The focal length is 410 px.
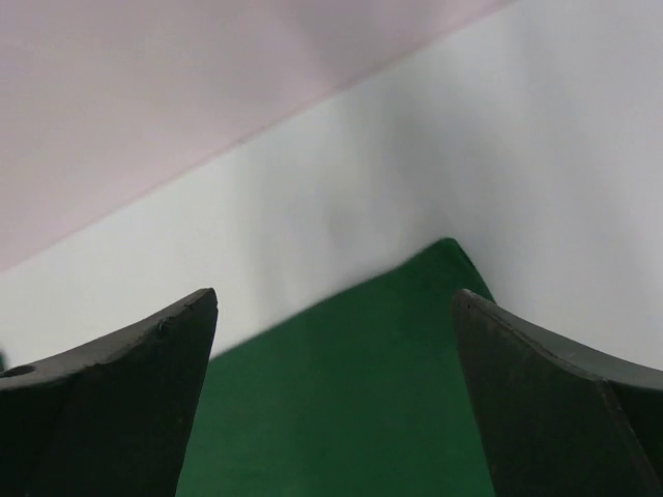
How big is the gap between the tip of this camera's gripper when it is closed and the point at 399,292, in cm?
7.2

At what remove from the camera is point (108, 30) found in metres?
0.156

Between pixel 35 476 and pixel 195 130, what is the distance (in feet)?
0.676

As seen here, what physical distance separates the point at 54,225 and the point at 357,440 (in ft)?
0.866

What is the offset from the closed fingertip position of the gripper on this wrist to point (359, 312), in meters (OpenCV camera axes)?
(0.014, 0.016, 0.070)

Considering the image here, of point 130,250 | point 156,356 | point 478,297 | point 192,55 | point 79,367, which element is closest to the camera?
point 79,367

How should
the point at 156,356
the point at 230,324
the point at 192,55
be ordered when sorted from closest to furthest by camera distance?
the point at 156,356
the point at 192,55
the point at 230,324

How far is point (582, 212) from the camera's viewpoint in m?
0.186

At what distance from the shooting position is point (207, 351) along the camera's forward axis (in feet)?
0.456

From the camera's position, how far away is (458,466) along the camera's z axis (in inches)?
7.72

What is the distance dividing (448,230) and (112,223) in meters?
0.241

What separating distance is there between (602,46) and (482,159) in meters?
0.072

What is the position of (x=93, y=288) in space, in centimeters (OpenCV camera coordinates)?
(-18.2, 2.8, 30.2)

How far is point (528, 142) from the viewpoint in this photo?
19.5 centimetres

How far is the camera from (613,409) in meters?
0.063

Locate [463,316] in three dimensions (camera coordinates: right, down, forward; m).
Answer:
(0.043, 0.022, 0.137)

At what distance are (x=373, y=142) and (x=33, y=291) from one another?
303 millimetres

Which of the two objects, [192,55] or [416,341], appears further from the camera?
[416,341]

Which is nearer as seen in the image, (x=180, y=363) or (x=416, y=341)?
(x=180, y=363)

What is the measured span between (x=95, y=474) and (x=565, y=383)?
92mm

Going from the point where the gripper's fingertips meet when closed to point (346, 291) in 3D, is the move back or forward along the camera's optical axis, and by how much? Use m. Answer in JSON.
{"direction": "forward", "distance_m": 0.076}

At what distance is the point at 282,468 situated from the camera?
0.231 meters

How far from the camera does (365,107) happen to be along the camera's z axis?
227 mm

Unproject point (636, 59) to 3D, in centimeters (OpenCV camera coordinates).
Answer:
(13.5, -8.6, 18.1)

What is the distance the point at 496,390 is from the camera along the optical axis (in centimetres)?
10.9

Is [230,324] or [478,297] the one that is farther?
[230,324]

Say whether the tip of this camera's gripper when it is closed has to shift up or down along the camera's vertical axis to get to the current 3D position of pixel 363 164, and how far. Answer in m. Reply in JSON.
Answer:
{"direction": "up", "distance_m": 0.065}
